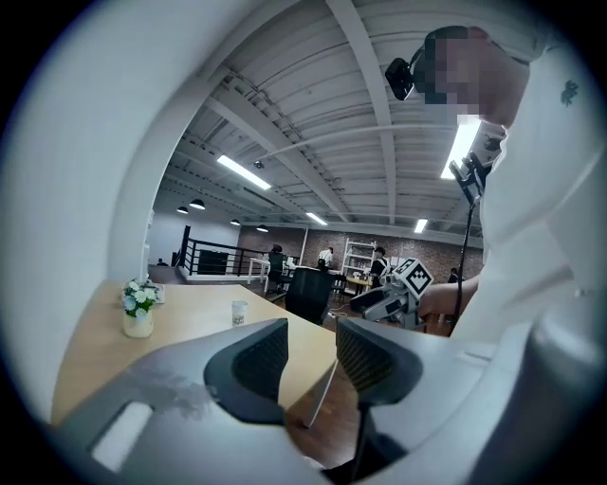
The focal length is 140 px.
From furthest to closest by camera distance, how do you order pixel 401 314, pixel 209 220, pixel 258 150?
pixel 209 220
pixel 258 150
pixel 401 314

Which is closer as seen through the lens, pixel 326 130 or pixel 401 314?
pixel 401 314

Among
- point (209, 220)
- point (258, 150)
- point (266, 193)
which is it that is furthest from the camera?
point (209, 220)

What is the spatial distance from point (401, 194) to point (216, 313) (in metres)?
3.845

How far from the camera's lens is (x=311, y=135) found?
2050mm

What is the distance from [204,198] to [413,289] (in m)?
6.422

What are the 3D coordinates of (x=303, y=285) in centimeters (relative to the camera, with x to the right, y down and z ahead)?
(-2.9, 48.4, 156.6)

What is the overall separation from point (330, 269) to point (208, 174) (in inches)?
202.12

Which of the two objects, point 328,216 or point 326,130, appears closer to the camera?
point 326,130

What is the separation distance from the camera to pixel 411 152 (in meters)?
1.736

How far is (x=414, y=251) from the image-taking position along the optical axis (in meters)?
4.019

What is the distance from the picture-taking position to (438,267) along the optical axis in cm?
356.8

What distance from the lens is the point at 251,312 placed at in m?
0.740

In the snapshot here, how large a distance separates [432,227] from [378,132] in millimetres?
3937

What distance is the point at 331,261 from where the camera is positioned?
15.750 ft

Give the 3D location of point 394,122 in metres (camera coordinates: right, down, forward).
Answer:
(1.115, -1.535, 1.336)

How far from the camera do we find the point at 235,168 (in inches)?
91.66

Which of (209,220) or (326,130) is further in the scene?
(209,220)

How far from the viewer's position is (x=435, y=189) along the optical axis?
228.4 centimetres

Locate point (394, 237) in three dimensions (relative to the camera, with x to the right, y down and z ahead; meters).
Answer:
(2.934, -0.178, 4.373)

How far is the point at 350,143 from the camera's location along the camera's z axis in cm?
200.6

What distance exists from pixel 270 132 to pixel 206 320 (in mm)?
2484

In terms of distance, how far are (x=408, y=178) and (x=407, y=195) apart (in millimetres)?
669
